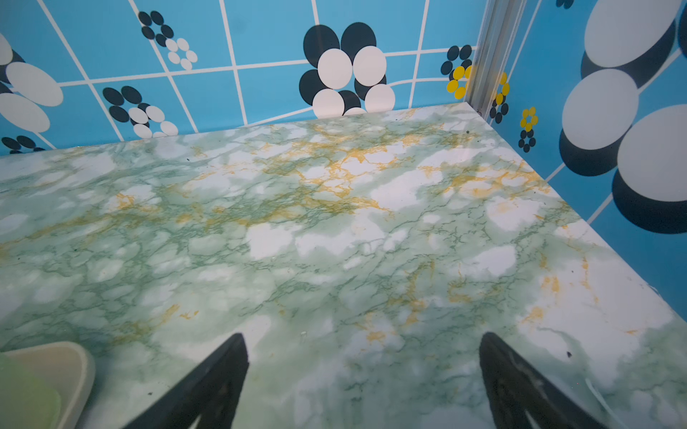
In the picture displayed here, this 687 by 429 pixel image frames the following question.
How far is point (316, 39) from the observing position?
361mm

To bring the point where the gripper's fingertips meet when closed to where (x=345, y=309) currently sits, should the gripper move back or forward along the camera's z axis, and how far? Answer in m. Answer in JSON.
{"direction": "forward", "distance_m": 0.092}

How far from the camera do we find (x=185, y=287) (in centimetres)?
20.3

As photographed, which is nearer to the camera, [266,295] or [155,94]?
[266,295]

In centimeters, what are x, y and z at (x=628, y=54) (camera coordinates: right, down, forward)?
(25.9, -14.1, 23.4)

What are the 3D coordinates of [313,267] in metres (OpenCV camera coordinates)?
(-0.043, 0.049, 0.211)

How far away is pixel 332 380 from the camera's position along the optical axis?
0.16 m

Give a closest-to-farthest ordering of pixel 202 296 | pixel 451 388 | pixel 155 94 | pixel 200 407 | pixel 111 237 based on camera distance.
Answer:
pixel 200 407 < pixel 451 388 < pixel 202 296 < pixel 111 237 < pixel 155 94

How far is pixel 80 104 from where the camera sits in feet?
1.20

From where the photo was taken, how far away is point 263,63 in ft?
1.21

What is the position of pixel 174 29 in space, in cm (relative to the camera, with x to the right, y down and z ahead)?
(-25.9, -22.8, 32.9)

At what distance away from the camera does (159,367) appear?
6.48 inches

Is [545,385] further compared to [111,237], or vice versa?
[111,237]

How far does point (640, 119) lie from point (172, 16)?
0.55m

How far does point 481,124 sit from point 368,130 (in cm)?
16.7

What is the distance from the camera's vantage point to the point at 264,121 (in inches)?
16.71

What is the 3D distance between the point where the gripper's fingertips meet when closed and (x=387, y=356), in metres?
0.09

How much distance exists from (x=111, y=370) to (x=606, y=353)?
0.34 m

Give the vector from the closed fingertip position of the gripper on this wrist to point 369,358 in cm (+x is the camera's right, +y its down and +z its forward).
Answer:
(0.5, 4.6, 6.9)

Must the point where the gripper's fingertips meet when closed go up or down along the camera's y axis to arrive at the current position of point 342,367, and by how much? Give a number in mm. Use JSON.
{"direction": "down", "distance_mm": 50}

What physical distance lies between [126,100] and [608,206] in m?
0.66

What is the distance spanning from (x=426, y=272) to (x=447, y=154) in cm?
16.7

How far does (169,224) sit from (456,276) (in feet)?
0.94

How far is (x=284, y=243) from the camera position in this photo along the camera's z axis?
0.23 meters

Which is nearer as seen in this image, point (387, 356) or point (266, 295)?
point (387, 356)

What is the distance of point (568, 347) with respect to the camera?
0.16 meters

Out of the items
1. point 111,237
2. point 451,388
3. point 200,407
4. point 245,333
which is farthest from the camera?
point 111,237
